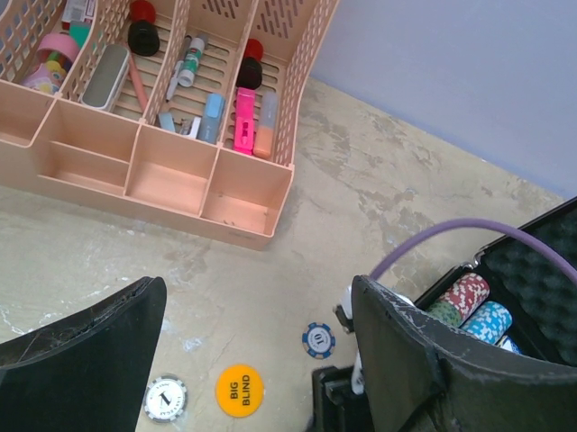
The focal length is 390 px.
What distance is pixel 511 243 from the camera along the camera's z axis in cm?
49.2

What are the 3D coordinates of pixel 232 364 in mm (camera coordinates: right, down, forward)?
(-58, 152, 390)

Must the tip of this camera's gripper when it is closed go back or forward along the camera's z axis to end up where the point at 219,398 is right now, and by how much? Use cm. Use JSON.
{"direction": "forward", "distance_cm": 22.3}

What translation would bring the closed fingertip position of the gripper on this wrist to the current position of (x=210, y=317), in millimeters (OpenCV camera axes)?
(-70, 81, 258)

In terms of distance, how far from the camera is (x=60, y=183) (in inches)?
14.74

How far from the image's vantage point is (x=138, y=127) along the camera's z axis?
0.38 metres

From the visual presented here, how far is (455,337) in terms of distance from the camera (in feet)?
0.29

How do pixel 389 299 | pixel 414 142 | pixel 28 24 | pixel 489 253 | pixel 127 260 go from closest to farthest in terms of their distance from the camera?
pixel 389 299
pixel 127 260
pixel 28 24
pixel 489 253
pixel 414 142

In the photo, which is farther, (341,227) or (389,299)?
(341,227)

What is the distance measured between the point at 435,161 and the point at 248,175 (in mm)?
359

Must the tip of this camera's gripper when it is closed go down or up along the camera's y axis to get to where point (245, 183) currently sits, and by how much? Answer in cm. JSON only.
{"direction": "up", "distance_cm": 6.4}

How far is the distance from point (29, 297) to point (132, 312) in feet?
1.04

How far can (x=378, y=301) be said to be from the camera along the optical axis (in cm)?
11.4

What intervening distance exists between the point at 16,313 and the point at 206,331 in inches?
6.90

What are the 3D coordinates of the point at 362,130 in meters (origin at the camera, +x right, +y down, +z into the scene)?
(0.117, -0.136, 0.618)

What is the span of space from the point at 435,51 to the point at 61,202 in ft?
1.71

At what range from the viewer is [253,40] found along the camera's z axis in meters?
0.57

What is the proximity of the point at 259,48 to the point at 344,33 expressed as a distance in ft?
0.41

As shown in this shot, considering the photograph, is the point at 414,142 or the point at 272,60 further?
the point at 414,142

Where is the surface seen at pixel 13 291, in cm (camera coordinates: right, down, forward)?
(-25.8, 7.1, 35.2)

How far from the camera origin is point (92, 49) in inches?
16.76

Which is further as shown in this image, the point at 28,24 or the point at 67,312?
the point at 28,24

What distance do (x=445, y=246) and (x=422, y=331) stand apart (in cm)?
51.6

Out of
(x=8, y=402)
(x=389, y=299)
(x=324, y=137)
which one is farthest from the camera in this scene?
(x=324, y=137)

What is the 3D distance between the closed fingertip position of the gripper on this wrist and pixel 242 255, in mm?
305

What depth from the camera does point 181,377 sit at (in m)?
0.37

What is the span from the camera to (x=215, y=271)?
16.92 inches
